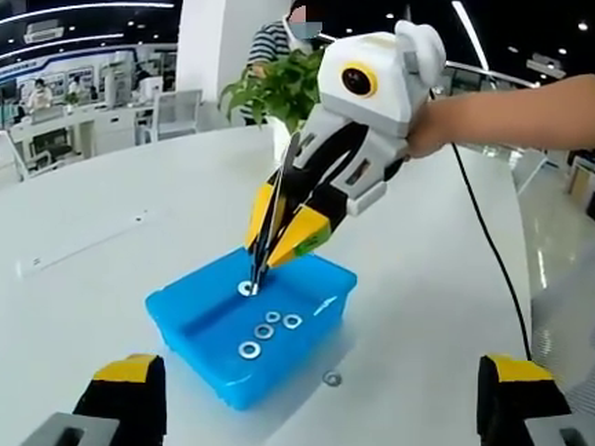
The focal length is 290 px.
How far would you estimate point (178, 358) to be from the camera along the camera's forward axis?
8.96 inches

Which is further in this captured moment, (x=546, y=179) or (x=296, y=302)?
(x=546, y=179)

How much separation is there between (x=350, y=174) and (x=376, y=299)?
182mm

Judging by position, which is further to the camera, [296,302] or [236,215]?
[236,215]

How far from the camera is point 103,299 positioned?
277 millimetres

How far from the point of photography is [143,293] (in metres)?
0.296

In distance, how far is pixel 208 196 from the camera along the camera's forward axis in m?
0.553

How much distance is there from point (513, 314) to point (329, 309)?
0.256m

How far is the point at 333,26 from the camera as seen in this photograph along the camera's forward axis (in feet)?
14.599

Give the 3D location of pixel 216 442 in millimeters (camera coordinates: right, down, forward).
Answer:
(-62, 159, 162)

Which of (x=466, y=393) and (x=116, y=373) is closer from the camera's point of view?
(x=116, y=373)

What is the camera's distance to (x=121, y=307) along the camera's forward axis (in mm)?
271

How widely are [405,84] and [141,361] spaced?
20.2cm

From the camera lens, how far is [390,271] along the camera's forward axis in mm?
370

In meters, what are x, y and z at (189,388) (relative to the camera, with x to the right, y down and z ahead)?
(-0.092, 0.136, 0.202)

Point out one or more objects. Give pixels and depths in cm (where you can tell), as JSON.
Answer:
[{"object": "container", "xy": [204, 326], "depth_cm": 26.4}, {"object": "washer", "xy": [244, 289]}]

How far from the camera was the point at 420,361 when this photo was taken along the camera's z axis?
0.782 feet

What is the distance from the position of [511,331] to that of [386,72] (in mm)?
320
